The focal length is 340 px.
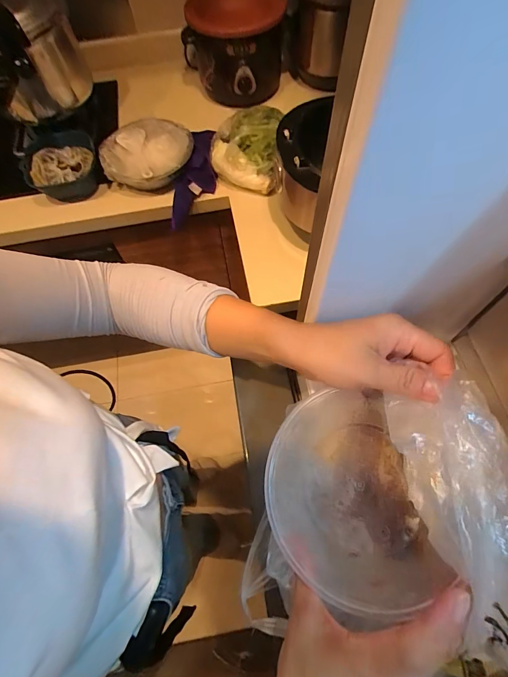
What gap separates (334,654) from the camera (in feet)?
0.645

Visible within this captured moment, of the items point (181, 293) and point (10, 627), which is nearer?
point (10, 627)

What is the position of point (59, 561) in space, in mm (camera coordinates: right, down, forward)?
(-120, 138, 212)

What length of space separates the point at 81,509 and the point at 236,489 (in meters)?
1.176

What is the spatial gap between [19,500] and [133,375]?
52.86 inches

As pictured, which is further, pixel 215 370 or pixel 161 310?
pixel 215 370

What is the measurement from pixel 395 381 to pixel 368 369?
0.064ft

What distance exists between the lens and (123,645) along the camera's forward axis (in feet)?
1.191

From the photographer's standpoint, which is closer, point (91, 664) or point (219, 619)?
point (91, 664)

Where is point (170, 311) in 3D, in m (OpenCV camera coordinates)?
(-0.075, -0.024, 0.311)

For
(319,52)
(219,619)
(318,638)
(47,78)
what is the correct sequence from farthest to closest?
1. (219,619)
2. (319,52)
3. (47,78)
4. (318,638)

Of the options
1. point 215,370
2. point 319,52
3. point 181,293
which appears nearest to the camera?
point 181,293

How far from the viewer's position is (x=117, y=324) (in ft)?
1.149

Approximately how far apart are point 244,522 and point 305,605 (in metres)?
1.138

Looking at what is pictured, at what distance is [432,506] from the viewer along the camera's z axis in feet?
0.653

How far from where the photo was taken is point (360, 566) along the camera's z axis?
0.857ft

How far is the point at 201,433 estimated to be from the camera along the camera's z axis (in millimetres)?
1383

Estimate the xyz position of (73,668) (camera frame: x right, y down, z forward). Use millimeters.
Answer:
(-179, 328, 342)

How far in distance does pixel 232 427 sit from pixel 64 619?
1.201 m

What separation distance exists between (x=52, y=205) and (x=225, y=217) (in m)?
0.404

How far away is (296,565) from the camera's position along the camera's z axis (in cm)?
23.5

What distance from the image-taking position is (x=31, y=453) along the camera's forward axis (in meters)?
0.220

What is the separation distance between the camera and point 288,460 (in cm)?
26.9
